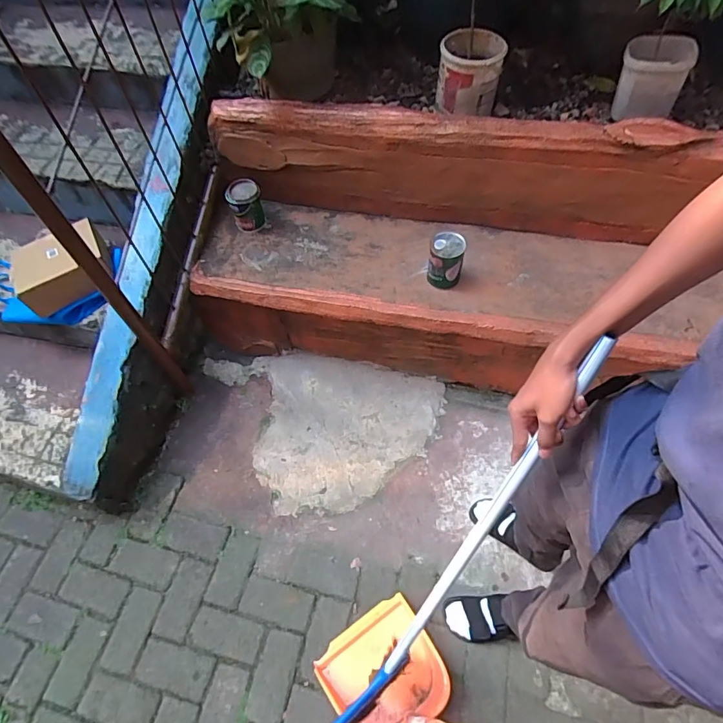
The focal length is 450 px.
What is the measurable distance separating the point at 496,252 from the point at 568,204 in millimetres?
241

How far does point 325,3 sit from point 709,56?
113.8cm

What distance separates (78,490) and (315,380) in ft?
2.632

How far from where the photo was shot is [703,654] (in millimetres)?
362

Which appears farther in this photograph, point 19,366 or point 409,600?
point 19,366

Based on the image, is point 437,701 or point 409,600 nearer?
point 437,701

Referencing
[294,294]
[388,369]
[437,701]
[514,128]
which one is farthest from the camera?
[388,369]

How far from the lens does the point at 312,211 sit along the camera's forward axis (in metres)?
1.593

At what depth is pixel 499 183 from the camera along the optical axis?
132.9 centimetres

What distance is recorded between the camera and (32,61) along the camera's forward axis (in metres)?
1.574

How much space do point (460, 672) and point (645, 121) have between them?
149.1 cm

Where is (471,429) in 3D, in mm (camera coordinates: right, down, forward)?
(378, 234, 1546)

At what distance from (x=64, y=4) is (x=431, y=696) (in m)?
2.716

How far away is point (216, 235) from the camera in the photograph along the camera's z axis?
1569 millimetres

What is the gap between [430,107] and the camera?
1.461 meters

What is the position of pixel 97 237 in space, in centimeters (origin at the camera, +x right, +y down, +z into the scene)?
(-91.1, -42.9, 155.6)

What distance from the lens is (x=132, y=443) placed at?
1.429 meters

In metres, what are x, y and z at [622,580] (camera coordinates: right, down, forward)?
(0.246, 0.206, 0.424)

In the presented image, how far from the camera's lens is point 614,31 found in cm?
139.7

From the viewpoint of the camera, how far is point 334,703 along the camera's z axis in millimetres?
1145

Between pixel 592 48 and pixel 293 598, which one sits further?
pixel 592 48

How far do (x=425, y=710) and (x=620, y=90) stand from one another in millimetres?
1722

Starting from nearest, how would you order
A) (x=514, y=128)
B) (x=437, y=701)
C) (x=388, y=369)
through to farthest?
(x=437, y=701) → (x=514, y=128) → (x=388, y=369)
